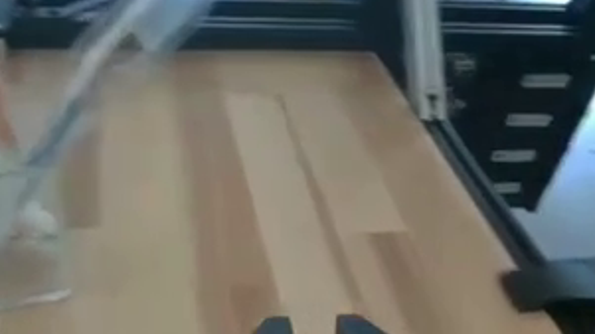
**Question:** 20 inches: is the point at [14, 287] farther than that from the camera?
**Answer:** No.

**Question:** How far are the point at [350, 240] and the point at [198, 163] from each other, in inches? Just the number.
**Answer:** 4.4

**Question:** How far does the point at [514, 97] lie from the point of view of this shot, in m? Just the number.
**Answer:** 0.620

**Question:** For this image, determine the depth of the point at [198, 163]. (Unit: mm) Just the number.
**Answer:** 407

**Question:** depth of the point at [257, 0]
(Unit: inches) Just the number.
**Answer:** 22.6

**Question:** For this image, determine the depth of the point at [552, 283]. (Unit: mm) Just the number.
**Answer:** 345

